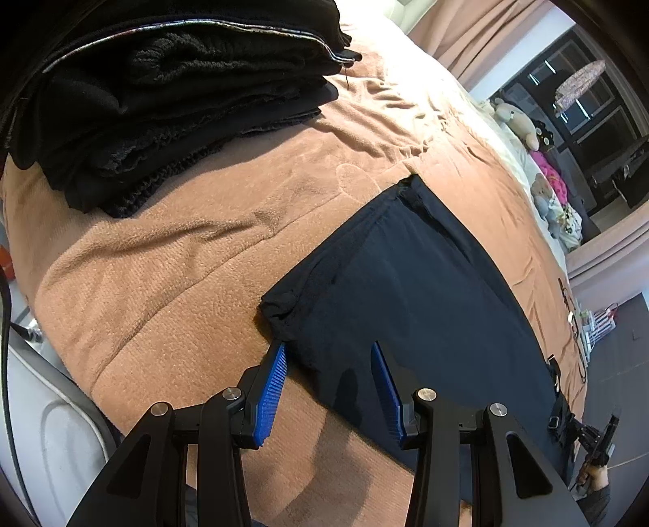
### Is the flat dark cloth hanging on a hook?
No, it's lying flat.

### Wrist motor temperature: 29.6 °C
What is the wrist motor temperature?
The wrist motor is at 29.6 °C.

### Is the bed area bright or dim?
The bed area is brightly lit.

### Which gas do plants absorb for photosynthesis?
Carbon dioxide

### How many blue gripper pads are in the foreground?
Two

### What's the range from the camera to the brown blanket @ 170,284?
~0.105 metres

